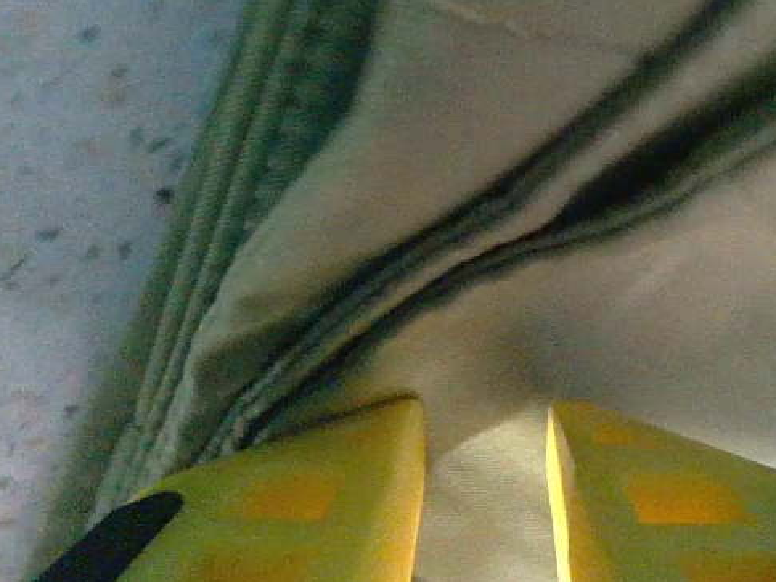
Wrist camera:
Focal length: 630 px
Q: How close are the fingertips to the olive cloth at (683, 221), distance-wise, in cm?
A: 4.3
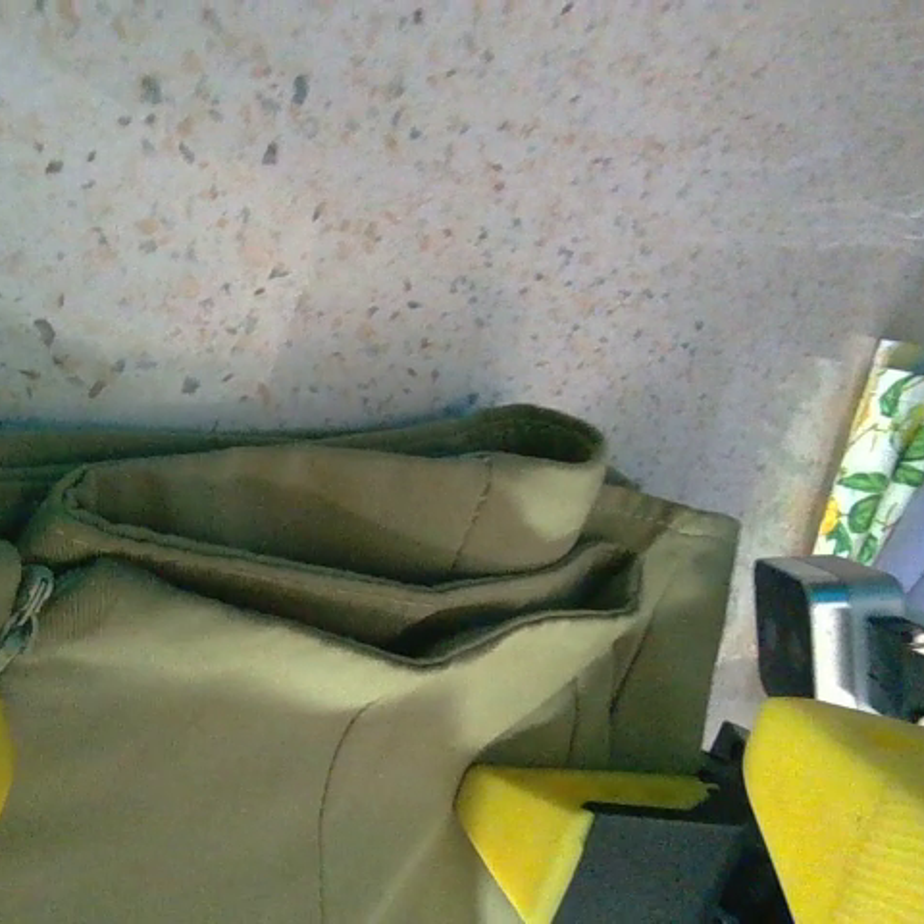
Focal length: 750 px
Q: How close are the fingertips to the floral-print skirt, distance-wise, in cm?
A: 37.8
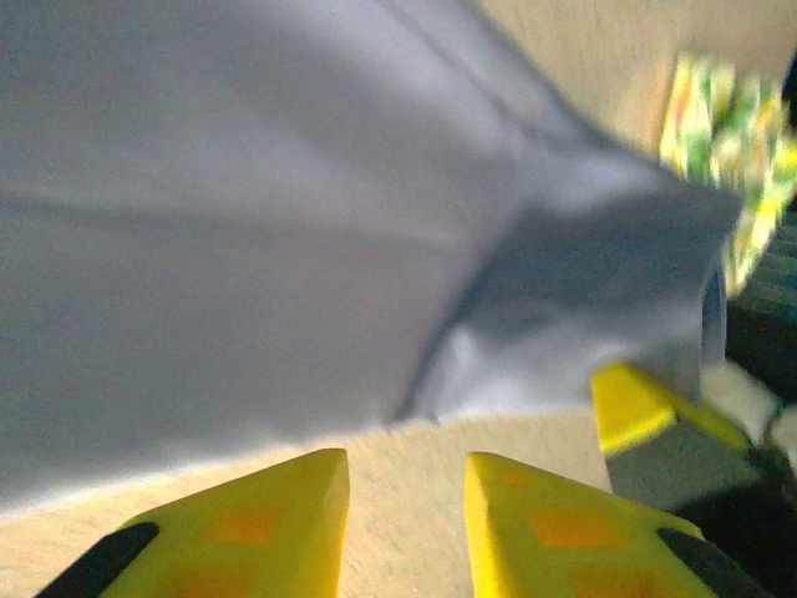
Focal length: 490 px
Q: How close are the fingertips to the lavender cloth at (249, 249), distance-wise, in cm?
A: 13.4
